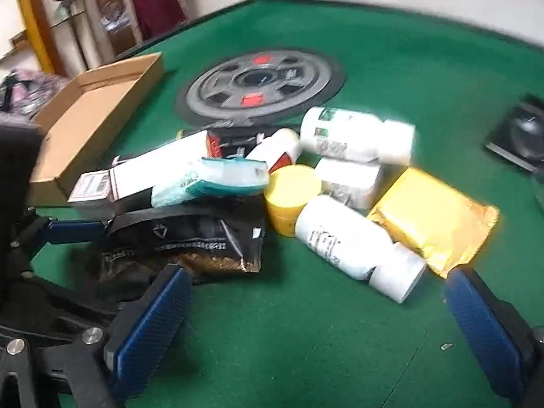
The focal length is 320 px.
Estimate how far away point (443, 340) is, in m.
0.14
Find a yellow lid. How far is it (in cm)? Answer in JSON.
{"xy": [292, 192], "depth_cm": 19.1}
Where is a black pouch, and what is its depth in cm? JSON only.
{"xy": [194, 238], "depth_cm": 17.5}
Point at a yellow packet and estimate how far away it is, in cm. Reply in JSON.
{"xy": [436, 223], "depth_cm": 17.2}
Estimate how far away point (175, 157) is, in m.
0.20
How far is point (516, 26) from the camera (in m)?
0.94
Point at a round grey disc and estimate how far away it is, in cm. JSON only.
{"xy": [261, 88], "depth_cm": 38.1}
